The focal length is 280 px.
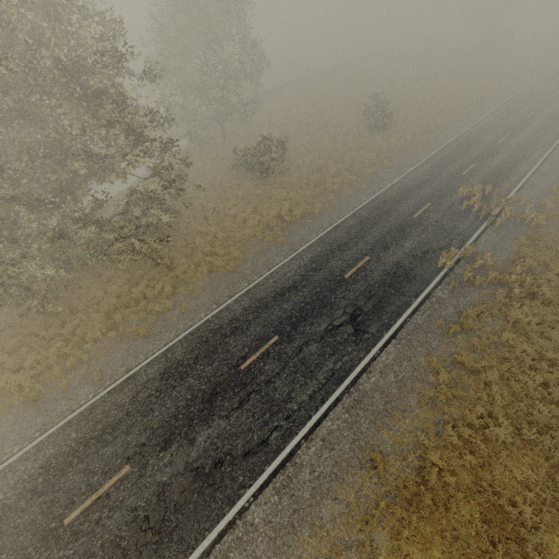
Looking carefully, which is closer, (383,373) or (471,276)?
(383,373)

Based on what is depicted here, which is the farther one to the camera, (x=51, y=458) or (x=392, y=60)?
(x=392, y=60)

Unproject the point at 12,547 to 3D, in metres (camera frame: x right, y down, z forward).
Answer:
(-8.43, 8.46, 8.83)

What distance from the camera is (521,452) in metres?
9.52

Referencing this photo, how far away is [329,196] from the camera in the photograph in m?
22.0

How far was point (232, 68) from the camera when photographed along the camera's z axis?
2466 centimetres

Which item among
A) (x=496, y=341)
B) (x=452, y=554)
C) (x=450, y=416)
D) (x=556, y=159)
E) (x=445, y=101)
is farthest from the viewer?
(x=445, y=101)

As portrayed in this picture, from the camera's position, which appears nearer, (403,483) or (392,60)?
(403,483)

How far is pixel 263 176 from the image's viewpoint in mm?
25188

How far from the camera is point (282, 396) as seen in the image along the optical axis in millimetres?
11336

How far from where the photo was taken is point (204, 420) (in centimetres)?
1093

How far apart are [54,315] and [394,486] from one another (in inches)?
731

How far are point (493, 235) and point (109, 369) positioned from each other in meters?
22.5

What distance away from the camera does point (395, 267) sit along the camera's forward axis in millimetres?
15656

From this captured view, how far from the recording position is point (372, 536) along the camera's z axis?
844 centimetres

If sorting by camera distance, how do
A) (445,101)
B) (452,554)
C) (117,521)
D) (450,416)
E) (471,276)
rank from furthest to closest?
(445,101)
(471,276)
(450,416)
(117,521)
(452,554)

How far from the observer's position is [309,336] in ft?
43.0

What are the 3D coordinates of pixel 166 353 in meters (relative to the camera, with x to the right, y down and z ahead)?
(-5.39, 3.52, 13.33)

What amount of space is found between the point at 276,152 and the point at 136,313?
16.1m
